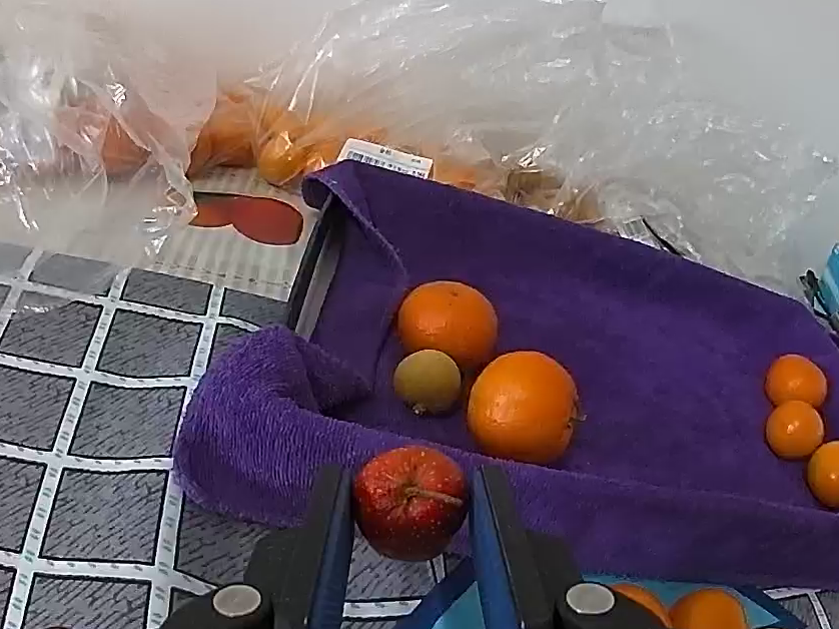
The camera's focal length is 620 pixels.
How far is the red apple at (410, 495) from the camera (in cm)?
11.9
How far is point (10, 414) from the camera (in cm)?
17.7
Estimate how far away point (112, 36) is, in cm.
31.0
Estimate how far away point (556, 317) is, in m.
0.322
